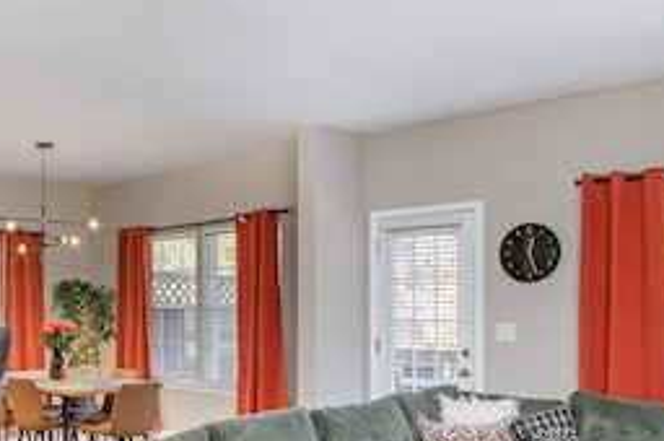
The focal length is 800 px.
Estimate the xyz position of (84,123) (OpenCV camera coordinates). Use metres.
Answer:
(-1.87, -0.74, 5.90)

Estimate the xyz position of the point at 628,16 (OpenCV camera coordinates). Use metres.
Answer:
(1.37, -0.95, 4.41)

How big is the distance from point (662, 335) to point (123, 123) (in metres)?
3.89

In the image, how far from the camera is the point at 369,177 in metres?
6.83

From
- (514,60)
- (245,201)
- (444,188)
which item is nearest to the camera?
(514,60)

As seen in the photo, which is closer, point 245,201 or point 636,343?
point 636,343

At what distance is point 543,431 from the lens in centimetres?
488

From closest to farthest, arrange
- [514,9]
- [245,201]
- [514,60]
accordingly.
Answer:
[514,9] → [514,60] → [245,201]

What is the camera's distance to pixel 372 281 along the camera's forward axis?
6.69m

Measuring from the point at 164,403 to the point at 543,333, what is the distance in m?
3.86

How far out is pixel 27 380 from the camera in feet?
19.0

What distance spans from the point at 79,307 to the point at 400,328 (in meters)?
3.52

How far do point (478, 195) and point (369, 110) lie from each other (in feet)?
3.34

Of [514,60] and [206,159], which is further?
[206,159]

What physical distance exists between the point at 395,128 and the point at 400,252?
0.98 meters

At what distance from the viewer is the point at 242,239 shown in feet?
24.1

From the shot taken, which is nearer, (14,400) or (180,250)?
(14,400)

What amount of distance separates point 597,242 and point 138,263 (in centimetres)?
448

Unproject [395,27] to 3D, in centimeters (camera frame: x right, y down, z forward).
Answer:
(28, -95, 431)

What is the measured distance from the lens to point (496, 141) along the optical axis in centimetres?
621

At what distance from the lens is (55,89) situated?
195 inches

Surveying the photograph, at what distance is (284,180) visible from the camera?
7306 mm

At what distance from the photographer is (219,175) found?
25.5 feet
